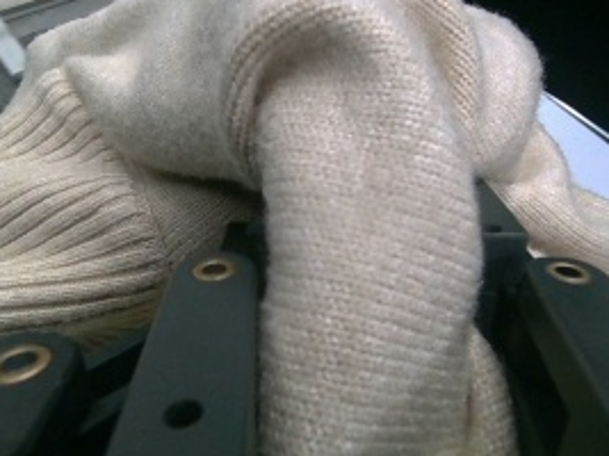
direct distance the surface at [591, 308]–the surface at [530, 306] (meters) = 0.01
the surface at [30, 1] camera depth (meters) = 1.55
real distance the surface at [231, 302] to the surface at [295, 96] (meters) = 0.03
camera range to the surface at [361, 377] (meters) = 0.07
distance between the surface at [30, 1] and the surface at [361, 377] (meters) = 1.85
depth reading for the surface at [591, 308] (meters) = 0.07
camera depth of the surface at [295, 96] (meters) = 0.08
